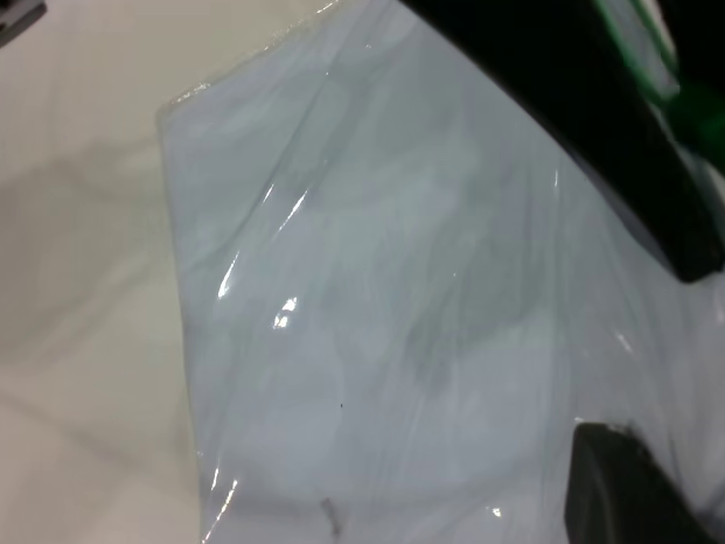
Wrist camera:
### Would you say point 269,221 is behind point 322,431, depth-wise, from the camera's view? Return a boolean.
True

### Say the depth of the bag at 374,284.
Around 0.269m.

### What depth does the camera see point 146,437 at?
Around 0.286m.

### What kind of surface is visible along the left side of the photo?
A plain, pale beige surface

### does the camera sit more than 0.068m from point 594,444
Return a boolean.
True

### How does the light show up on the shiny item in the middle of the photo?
It makes small, bright white glints along the creases.

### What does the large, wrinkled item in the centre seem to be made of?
It seems to be made of thin, clear plastic.

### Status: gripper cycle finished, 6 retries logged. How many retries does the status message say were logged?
6 retries

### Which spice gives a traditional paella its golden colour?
Saffron

